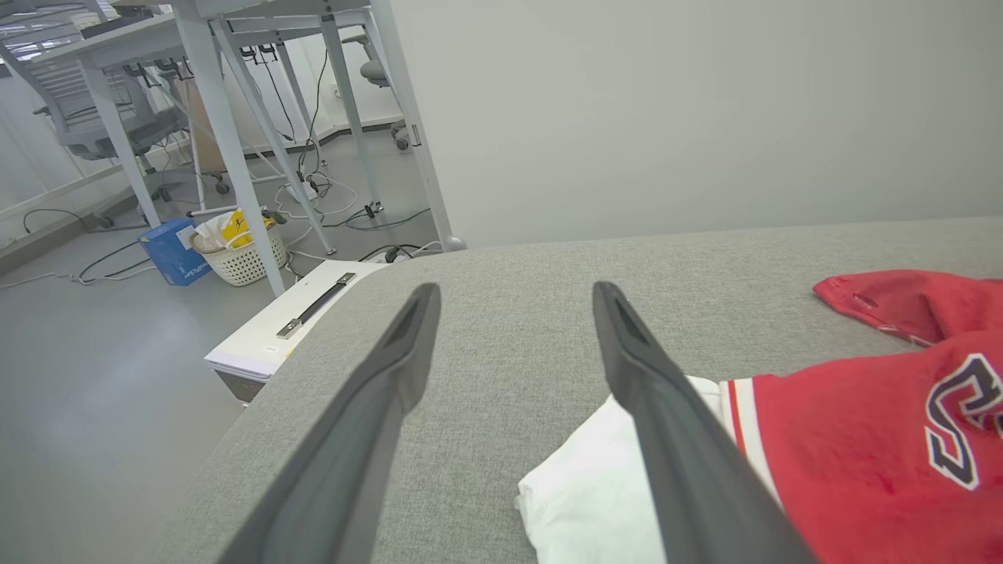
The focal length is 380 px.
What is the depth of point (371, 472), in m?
0.065
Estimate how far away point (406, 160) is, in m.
2.184
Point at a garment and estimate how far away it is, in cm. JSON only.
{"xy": [868, 433], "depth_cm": 17.3}
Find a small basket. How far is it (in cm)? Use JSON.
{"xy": [238, 265], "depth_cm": 121.9}
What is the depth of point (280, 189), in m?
2.079
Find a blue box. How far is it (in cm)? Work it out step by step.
Location: (165, 241)
Edges: (162, 224), (193, 281)
Size in the image = √((193 - 162)² + (281 - 224)²) = 65 px
Actual size ≈ 21.5 cm
Distance from the camera = focal length · actual size / size in the image = 380 · 21.5 / 65 = 125.7 cm
